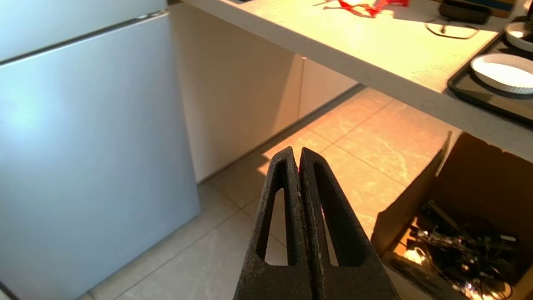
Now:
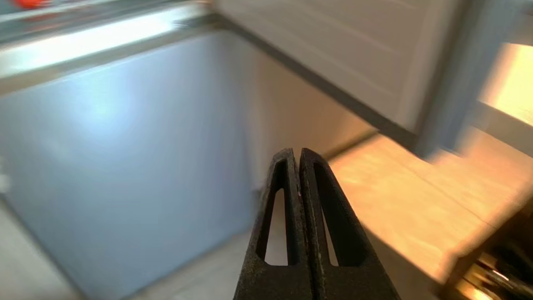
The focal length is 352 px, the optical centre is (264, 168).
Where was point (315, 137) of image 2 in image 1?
[253, 127]
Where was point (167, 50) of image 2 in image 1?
[91, 42]
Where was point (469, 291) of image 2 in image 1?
[398, 249]
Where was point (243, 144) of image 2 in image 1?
[179, 134]
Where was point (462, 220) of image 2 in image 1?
[391, 190]
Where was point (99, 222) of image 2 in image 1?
[35, 224]
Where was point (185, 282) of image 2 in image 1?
[134, 279]
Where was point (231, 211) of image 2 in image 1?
[175, 203]
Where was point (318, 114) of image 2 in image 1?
[252, 102]
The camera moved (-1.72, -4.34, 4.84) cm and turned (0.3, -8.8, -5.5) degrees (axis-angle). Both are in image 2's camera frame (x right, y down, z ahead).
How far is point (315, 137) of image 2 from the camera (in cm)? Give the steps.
Same point in image 1: (253, 127)
Lens distortion: small
With the camera's turn undone = (253, 127) rotated by (-0.3, 8.8, 5.5) degrees = (311, 130)
Shift in y = 130 − 137 = -7 px, too small to triangulate
Depth ≈ 141.4 cm
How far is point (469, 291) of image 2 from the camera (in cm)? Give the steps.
Same point in image 1: (398, 249)
Lens distortion: small
With the camera's turn undone = (398, 249) rotated by (-0.3, 8.8, 5.5) degrees = (455, 273)
Shift in y = 273 − 291 = -18 px
Pixels from centre = 273 − 168 = 105 px
Depth = (focal length × move down − pixels from centre × move ahead) ÷ shift = (352 × (-4.34) − 105 × 4.84) ÷ (-18) = (-1527.68 − 508.2) ÷ (-18) = -2035.88 ÷ (-18) = 113.1 cm
